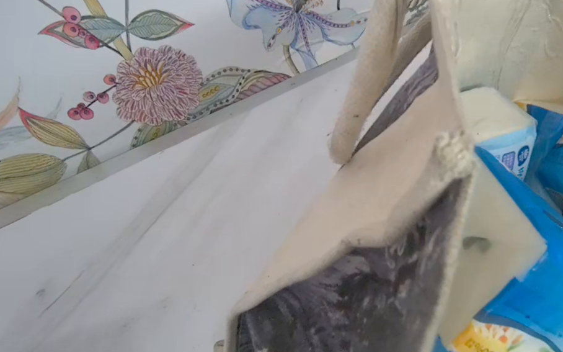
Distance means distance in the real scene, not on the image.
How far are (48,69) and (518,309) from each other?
0.42 meters

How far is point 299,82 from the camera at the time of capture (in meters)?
0.54

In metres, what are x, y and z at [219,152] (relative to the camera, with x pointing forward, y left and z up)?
(0.466, 0.058, 0.022)

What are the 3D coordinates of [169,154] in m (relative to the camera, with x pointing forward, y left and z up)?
(0.467, 0.106, 0.018)

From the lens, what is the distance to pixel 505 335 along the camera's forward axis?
14.3 cm

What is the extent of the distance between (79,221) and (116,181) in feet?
0.15

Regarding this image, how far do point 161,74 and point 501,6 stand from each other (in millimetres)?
354

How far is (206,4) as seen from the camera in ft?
1.51

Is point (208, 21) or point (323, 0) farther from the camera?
point (323, 0)

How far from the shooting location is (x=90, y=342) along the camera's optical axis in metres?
0.36

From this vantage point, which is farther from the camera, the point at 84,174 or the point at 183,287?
the point at 84,174

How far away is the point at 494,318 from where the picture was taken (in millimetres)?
143

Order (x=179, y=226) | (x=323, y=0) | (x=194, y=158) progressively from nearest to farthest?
(x=179, y=226), (x=194, y=158), (x=323, y=0)

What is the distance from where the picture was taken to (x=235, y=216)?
41.9 cm

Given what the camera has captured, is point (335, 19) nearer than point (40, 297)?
No

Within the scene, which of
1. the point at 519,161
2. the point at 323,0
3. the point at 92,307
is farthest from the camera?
the point at 323,0

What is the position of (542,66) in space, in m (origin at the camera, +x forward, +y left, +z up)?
(0.236, -0.163, 0.065)

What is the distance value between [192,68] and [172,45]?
0.03 meters

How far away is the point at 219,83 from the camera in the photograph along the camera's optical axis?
51.8cm

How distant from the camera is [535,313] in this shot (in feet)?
0.46

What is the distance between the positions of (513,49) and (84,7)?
0.35 m

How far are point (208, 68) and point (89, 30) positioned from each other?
0.383 ft

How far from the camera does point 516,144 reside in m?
0.20
